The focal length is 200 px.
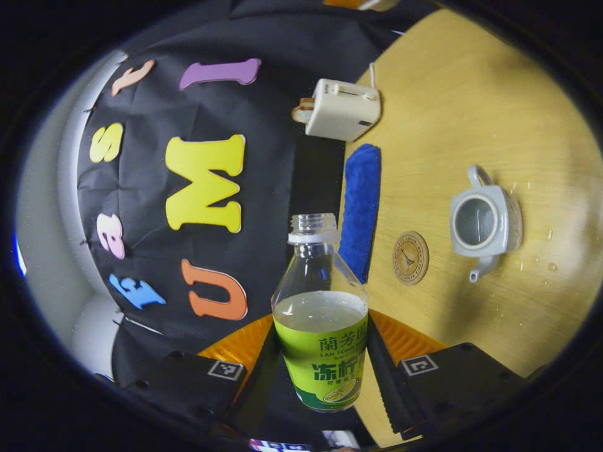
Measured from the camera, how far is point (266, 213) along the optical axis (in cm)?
56.9

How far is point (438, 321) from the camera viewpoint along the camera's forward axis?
0.20 meters

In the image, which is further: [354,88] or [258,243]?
[258,243]

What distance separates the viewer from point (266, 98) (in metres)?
0.47

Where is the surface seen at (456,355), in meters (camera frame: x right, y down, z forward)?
(0.067, 0.066, 0.049)

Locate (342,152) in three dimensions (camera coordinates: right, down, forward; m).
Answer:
(0.120, -0.257, 0.561)

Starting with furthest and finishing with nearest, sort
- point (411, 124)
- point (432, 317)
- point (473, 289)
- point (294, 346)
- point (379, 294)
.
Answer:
point (379, 294)
point (411, 124)
point (432, 317)
point (473, 289)
point (294, 346)

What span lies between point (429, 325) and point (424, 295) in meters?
0.06

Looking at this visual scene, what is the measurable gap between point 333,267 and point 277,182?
1.562ft

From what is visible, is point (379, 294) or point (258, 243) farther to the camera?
point (258, 243)

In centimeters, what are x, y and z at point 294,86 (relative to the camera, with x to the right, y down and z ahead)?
(-3.2, -48.2, 46.7)

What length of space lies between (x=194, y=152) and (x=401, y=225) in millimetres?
600

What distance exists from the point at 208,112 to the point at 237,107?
9.8cm

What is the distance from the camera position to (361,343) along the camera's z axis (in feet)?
0.33

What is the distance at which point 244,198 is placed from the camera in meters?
0.56

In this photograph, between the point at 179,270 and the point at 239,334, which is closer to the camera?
the point at 239,334

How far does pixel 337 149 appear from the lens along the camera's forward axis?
55.7 cm

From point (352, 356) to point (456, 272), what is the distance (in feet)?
0.61

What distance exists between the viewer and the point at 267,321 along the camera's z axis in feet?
0.39

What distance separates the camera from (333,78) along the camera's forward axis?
41.6 centimetres

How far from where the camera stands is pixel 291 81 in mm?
459

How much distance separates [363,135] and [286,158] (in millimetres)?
227

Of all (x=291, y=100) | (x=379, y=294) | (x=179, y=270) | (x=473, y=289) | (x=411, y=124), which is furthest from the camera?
(x=179, y=270)
